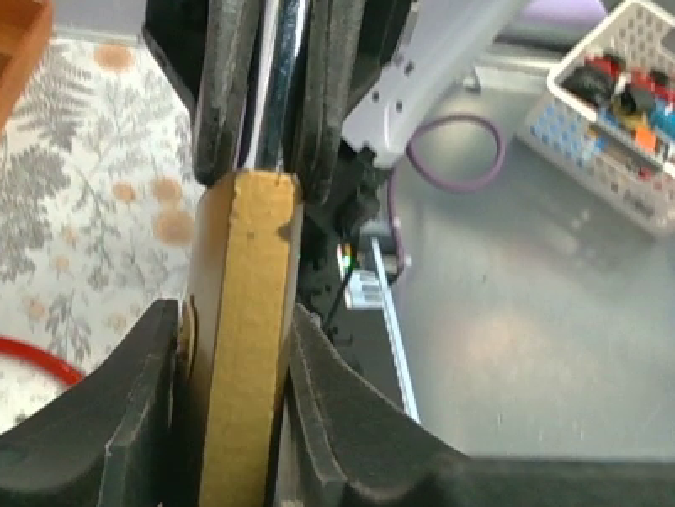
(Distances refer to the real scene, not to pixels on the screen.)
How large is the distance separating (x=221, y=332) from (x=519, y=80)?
2.975 ft

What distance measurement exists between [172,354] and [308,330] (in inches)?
0.90

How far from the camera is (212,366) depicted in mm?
94

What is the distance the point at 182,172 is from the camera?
2.165 ft

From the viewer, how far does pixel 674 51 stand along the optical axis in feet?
3.218

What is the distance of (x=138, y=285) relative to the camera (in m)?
0.577

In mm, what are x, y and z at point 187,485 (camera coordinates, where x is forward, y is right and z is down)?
(96, -20, 31)

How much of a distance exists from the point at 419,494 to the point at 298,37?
3.13 inches

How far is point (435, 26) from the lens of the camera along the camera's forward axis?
0.505m

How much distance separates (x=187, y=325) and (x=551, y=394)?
60.7 cm

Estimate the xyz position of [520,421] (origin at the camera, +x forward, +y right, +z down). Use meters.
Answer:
(0.642, 0.151, 0.141)

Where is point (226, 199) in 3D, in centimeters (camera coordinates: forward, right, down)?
(10.0, -1.6, -0.7)

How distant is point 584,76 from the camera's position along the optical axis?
3.015 ft

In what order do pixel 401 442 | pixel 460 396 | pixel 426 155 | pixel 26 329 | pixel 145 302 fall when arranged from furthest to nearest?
pixel 426 155 > pixel 460 396 > pixel 145 302 > pixel 26 329 > pixel 401 442

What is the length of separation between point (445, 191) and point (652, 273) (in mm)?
237

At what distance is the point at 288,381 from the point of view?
106mm

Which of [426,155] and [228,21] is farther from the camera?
[426,155]

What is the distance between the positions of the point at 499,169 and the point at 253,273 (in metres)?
0.753

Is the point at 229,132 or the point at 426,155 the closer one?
the point at 229,132

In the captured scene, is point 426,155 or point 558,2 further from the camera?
point 558,2

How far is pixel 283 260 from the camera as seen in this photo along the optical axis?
0.099 m

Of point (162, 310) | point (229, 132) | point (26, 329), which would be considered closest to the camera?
point (229, 132)

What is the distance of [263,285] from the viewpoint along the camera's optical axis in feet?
0.319
